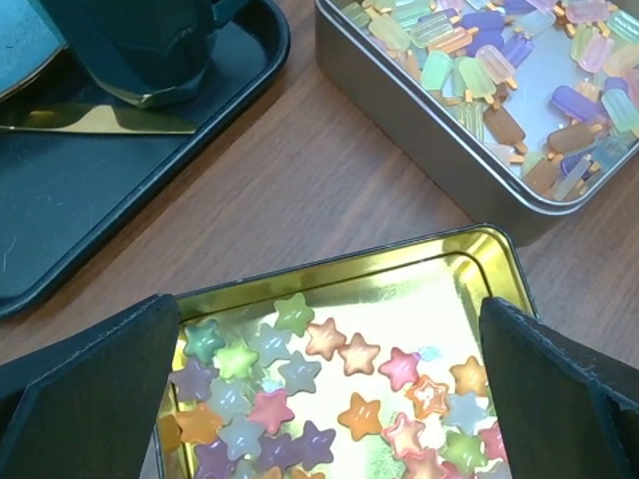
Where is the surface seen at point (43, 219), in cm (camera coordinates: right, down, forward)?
(-14.9, -1.1, 29.1)

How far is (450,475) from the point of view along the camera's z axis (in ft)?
0.803

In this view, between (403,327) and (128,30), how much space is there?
0.629ft

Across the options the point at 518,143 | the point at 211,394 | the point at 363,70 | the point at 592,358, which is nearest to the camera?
the point at 592,358

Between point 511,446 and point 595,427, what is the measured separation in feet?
0.146

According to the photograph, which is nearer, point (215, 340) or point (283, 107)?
point (215, 340)

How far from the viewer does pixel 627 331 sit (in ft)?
0.891

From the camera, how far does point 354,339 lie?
0.876 ft

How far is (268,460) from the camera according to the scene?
0.247 metres

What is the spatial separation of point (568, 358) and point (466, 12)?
11.43 inches

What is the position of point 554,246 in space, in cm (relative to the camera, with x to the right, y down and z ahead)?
(13.3, 0.4, 28.6)

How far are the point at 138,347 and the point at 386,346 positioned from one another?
0.536ft

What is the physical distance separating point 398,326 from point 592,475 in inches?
7.48

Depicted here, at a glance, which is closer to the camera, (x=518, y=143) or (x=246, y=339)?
(x=246, y=339)

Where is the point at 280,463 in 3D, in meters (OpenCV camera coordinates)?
(-0.018, 0.104, 0.247)

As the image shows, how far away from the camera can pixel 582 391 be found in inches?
3.26

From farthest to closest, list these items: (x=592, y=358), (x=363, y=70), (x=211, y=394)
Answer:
(x=363, y=70) > (x=211, y=394) > (x=592, y=358)

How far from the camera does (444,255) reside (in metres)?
0.274

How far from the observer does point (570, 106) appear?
302mm

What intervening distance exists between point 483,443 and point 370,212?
13.2 centimetres

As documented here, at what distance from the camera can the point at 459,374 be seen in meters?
0.261

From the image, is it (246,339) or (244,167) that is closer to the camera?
(246,339)

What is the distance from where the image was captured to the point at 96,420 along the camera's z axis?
0.106 meters
